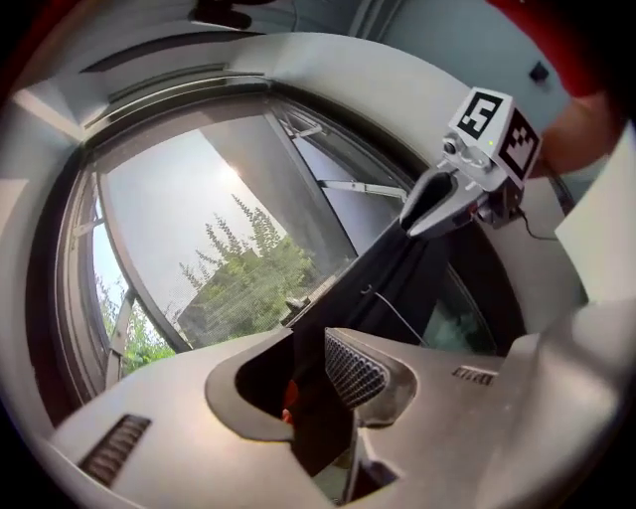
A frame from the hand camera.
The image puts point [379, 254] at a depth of 0.158 m.
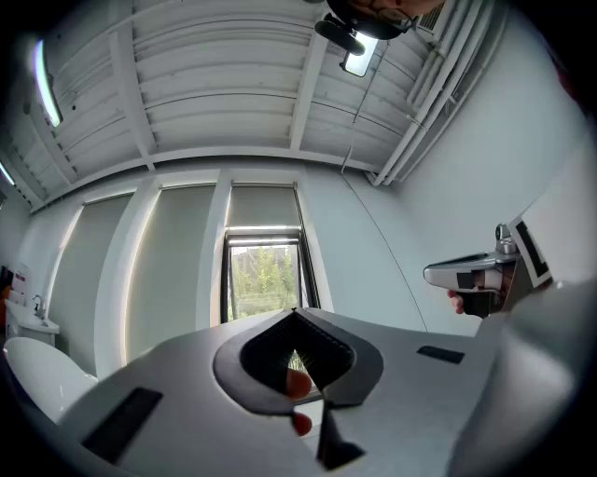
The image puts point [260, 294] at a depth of 1.273 m.
